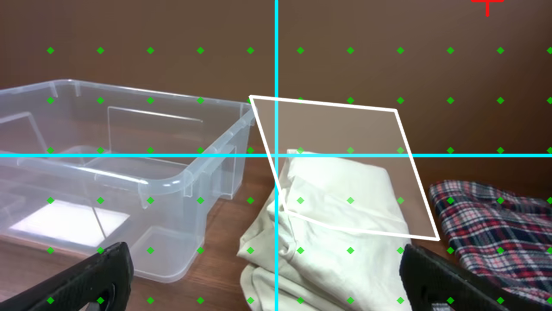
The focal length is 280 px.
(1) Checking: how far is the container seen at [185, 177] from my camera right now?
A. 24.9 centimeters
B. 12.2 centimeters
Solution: A
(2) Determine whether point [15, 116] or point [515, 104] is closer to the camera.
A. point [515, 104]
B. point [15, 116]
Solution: B
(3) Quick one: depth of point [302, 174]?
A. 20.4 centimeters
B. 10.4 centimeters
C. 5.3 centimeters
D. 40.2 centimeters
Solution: D
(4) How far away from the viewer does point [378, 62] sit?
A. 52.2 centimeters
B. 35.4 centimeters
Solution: A
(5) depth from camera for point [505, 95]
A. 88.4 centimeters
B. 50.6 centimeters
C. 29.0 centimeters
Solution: B
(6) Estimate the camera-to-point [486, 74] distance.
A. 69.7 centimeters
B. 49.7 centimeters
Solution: B
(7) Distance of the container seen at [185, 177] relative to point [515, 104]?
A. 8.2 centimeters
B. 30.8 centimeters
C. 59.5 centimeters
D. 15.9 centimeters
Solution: C
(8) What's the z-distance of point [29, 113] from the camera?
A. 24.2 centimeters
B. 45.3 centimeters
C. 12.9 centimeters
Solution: B
